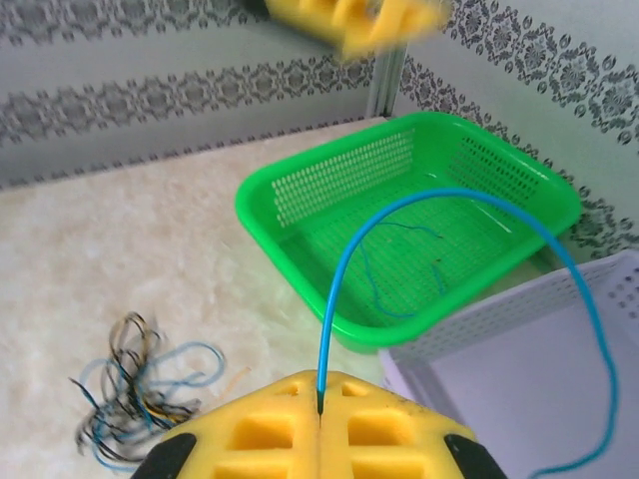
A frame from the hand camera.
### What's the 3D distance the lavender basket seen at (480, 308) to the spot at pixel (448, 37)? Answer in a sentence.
The distance of the lavender basket seen at (480, 308) from the spot at pixel (448, 37) is about 454 mm.

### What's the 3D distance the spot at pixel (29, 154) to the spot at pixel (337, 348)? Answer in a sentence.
The distance of the spot at pixel (29, 154) from the spot at pixel (337, 348) is about 559 mm.

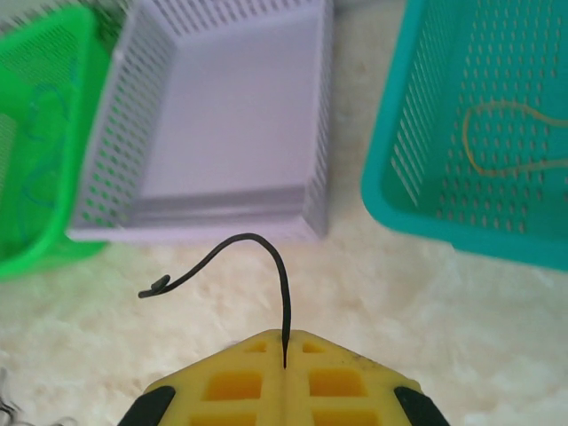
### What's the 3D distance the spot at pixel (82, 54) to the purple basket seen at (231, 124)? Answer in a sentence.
The distance of the spot at pixel (82, 54) from the purple basket seen at (231, 124) is about 195 mm.

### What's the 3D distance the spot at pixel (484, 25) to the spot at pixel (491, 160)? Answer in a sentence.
The distance of the spot at pixel (484, 25) from the spot at pixel (491, 160) is about 156 mm.

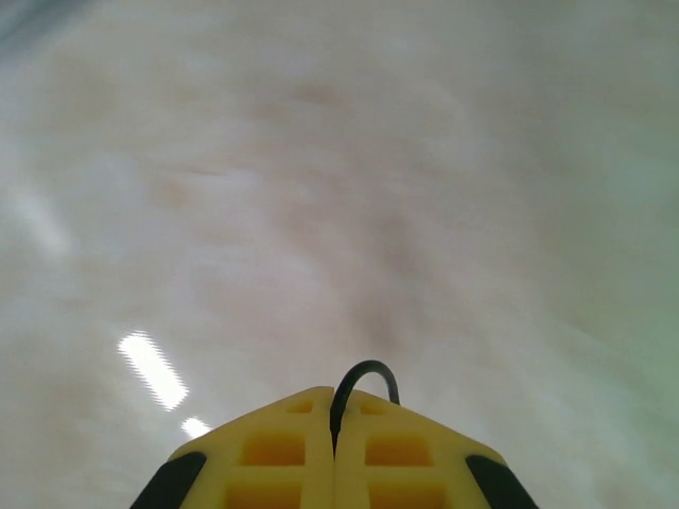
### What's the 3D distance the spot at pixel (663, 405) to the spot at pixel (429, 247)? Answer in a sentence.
The distance of the spot at pixel (663, 405) from the spot at pixel (429, 247) is about 122 mm.

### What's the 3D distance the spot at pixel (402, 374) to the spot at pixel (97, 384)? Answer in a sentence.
The distance of the spot at pixel (402, 374) from the spot at pixel (97, 384) is about 123 mm.

